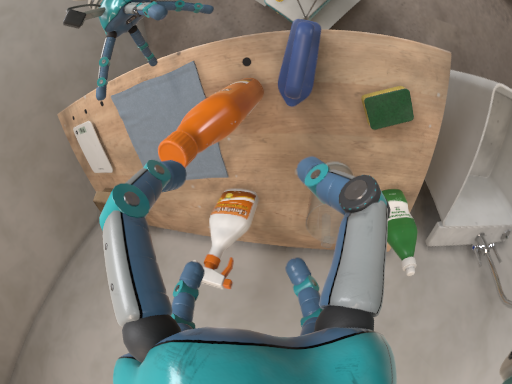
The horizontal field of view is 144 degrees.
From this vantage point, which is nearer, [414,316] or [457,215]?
[414,316]

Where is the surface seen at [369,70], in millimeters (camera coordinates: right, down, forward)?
(208, -223, 285)

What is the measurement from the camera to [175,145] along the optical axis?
18.9cm

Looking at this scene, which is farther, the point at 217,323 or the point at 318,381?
the point at 217,323

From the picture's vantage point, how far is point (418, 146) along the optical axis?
341 mm

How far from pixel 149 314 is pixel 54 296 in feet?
3.751

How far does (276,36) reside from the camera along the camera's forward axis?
0.953 ft

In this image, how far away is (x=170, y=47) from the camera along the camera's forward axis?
1.070 metres

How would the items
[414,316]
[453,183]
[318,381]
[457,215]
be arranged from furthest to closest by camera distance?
[457,215] → [453,183] → [414,316] → [318,381]

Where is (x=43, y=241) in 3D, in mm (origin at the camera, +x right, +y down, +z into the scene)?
(-1001, 233, 557)

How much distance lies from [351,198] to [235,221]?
0.415 meters

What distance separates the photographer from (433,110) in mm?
281

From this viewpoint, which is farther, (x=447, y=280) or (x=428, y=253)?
(x=428, y=253)

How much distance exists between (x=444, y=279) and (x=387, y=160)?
50.6cm

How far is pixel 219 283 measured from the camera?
1.165ft

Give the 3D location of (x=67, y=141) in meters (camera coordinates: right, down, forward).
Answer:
(-0.940, -0.252, 0.680)

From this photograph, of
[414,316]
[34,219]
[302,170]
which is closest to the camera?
[302,170]

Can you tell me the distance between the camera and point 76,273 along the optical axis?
63.5 cm

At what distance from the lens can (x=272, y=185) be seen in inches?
20.37

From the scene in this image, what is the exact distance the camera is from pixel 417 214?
0.670m

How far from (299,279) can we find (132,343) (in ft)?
0.381

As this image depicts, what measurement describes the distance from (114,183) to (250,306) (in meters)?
0.706

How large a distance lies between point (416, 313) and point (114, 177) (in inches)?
45.71
